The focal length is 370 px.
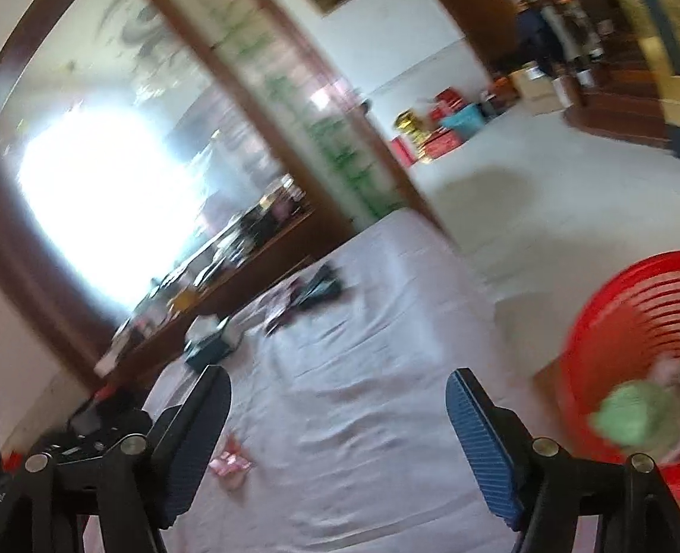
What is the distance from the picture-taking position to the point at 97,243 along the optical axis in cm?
153.1

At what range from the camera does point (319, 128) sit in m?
1.114

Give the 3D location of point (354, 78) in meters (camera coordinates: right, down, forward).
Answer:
(0.181, -2.397, 3.954)

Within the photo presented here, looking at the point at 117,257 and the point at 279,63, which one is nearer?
the point at 279,63

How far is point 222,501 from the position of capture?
418 mm

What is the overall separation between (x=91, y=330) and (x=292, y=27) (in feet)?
5.017

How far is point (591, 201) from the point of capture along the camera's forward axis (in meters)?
1.585

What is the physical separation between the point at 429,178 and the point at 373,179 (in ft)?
8.141

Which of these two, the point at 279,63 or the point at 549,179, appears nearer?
the point at 279,63

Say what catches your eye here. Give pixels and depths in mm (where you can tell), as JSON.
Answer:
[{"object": "green wad", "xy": [627, 418], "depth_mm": 173}, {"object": "red basket", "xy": [679, 368]}, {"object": "small pink wrapper", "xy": [230, 465], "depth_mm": 470}]

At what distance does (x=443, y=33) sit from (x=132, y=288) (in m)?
4.385

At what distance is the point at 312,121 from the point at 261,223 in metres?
0.372

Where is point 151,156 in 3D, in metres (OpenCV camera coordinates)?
(-1.045, -0.668, 1.757)

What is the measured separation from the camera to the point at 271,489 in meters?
0.389

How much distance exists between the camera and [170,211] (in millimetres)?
1758

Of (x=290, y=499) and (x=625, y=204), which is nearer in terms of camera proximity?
(x=290, y=499)

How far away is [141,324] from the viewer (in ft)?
4.186

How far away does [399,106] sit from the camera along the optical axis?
408.1cm
